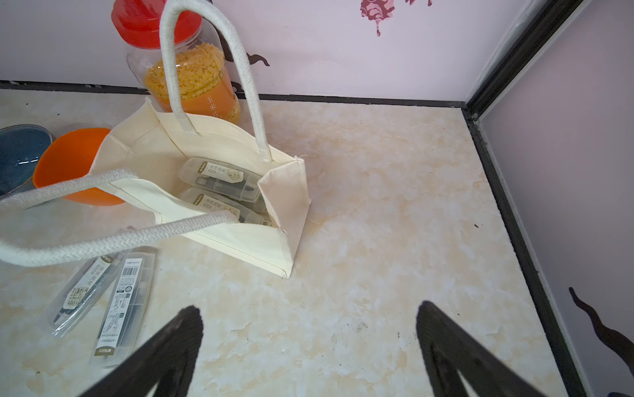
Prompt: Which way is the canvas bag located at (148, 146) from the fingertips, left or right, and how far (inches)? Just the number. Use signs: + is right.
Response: -8.8

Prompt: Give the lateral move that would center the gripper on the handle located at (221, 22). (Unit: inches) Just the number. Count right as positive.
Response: -2.8

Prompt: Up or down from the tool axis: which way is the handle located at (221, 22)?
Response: up

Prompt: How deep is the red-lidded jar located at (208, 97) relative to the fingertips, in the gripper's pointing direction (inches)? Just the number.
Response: 12.8

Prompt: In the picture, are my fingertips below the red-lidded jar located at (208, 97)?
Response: yes

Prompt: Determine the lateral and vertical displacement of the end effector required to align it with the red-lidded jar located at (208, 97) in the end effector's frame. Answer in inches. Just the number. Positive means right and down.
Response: -6.6, -2.1

